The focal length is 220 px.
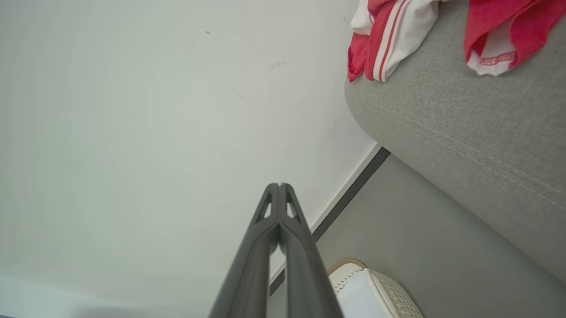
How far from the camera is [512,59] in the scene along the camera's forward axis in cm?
14.1

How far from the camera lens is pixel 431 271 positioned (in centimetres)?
44.5

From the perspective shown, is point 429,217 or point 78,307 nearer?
point 429,217

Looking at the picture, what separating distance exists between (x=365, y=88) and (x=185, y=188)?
0.529 m

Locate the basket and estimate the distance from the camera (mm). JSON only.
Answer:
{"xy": [388, 293], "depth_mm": 387}

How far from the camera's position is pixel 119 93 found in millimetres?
479

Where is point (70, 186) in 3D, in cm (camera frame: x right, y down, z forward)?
(-57.5, 2.8, 56.3)

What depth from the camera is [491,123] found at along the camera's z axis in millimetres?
155

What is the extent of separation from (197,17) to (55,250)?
0.820 m

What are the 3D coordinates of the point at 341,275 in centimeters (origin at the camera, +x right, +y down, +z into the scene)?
(13.9, 23.1, 48.9)

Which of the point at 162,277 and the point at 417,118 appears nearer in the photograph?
the point at 417,118

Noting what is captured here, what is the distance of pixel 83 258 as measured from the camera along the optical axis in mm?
685

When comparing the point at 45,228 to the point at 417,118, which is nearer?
the point at 417,118

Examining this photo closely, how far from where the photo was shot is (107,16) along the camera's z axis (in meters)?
0.407

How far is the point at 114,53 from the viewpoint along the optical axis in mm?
440

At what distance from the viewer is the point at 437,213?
0.483 m

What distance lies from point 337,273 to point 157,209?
0.537 m

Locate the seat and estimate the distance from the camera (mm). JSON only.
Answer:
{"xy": [455, 127], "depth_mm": 185}

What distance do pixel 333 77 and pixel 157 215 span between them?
63.9 centimetres
